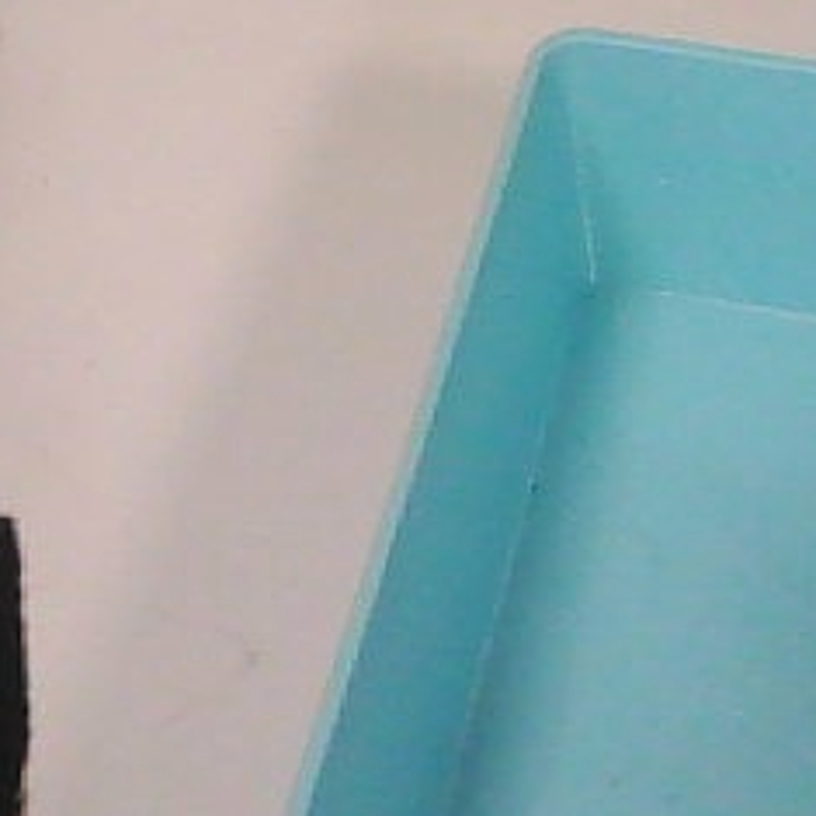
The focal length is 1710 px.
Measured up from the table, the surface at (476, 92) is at 0.00 meters.
